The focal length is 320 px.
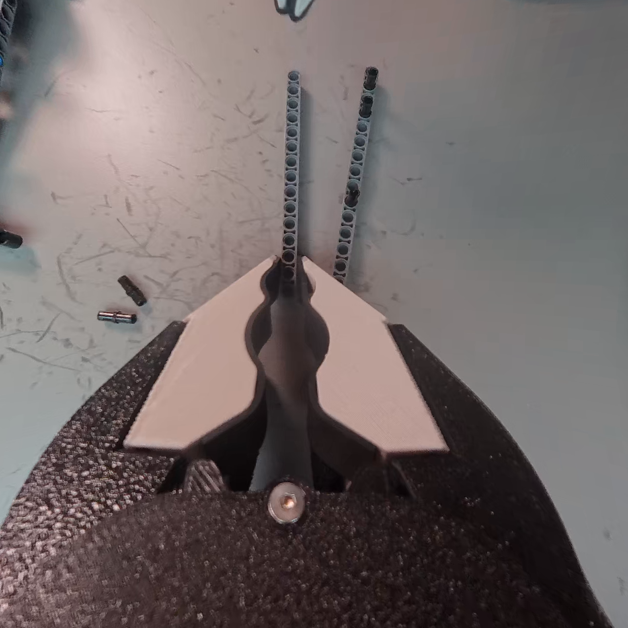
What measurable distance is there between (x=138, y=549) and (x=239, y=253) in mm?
125

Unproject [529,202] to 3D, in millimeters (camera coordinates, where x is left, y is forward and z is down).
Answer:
(-104, 165, -56)

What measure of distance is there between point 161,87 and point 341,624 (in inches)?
8.56

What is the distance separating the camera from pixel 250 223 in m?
0.155

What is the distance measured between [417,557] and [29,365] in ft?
0.561

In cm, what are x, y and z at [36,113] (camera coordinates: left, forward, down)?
(14.9, 15.4, -10.8)

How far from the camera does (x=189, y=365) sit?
80 mm

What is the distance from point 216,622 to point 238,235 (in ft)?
0.456

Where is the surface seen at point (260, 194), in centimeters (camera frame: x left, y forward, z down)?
(2.8, 15.7, -6.1)

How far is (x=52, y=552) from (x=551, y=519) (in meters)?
0.080

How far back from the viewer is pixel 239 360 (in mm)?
83

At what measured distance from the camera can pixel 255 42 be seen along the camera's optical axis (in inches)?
6.59

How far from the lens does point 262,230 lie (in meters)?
0.155

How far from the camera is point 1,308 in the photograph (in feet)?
0.463

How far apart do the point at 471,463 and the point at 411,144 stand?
0.154 meters

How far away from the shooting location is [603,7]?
182 millimetres

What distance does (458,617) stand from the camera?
0.148ft

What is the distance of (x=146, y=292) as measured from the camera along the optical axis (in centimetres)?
14.7
